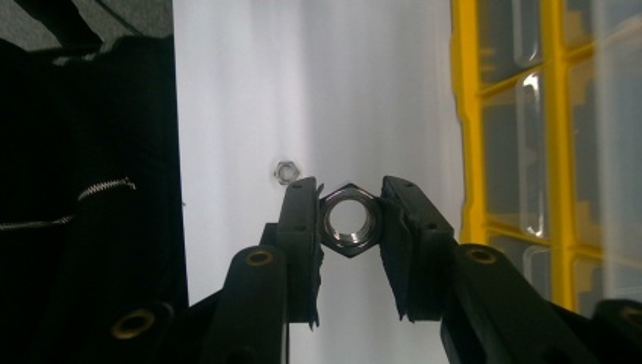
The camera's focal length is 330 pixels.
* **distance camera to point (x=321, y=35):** 31 centimetres.
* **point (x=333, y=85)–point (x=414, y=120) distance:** 9 centimetres.
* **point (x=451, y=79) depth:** 32 centimetres.
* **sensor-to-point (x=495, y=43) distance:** 28 centimetres.
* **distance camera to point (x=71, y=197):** 28 centimetres.
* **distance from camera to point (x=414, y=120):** 32 centimetres.
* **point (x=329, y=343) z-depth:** 32 centimetres.
